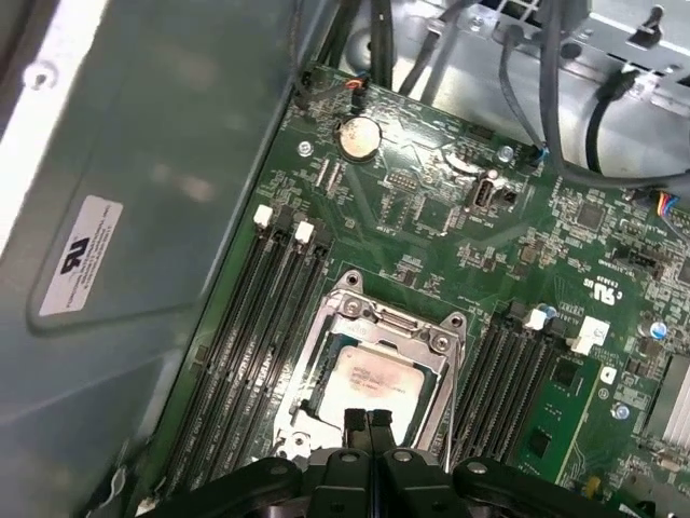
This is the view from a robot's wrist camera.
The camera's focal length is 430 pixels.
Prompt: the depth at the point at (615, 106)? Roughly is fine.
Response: 23 cm, roughly.

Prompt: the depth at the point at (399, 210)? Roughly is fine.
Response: 21 cm, roughly.

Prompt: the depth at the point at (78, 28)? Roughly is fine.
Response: 7 cm, roughly.

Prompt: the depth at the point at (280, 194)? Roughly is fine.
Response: 21 cm, roughly.

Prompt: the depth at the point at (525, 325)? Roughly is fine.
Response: 20 cm, roughly.

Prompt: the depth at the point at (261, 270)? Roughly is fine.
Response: 21 cm, roughly.

